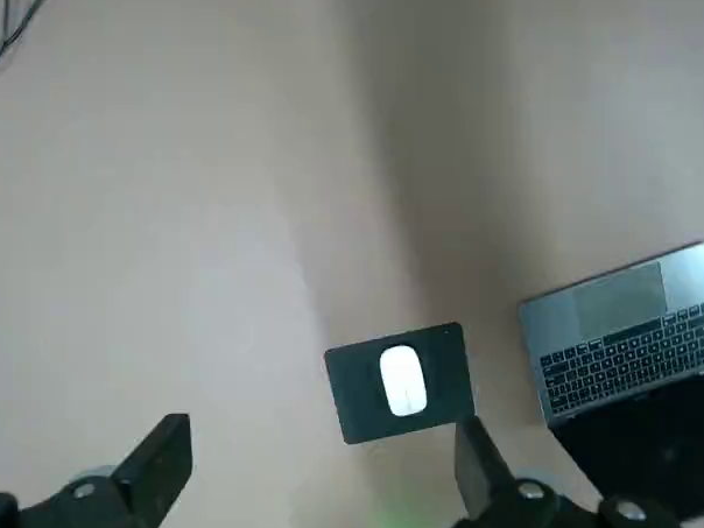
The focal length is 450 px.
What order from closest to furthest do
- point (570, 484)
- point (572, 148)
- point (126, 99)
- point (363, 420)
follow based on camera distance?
point (126, 99) → point (572, 148) → point (363, 420) → point (570, 484)

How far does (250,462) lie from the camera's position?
69.1 cm

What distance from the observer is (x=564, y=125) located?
2.028 feet

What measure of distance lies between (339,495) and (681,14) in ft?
2.752

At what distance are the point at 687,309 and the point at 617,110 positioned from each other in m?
0.321

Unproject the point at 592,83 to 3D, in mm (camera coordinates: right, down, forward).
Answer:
(323, -242, 610)

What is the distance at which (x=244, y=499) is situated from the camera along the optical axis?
0.703 m

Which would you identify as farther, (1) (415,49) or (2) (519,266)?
(2) (519,266)

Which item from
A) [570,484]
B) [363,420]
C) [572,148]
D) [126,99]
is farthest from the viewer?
[570,484]

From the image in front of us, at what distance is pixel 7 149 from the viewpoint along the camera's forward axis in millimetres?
582

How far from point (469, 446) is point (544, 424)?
0.682 metres

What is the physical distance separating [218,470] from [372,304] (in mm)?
355

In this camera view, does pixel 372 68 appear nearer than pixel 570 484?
Yes

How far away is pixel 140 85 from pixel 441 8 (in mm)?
395

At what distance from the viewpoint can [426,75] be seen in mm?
595

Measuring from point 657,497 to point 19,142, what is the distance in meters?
0.912

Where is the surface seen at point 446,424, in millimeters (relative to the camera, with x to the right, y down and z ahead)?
(148, 251, 698)

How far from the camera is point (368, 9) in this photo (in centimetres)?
57.5

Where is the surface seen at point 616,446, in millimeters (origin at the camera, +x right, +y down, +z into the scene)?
(372, 258, 626)

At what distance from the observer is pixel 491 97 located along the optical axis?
0.605 m

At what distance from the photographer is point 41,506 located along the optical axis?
98 mm

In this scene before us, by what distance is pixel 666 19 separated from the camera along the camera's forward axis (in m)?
0.599
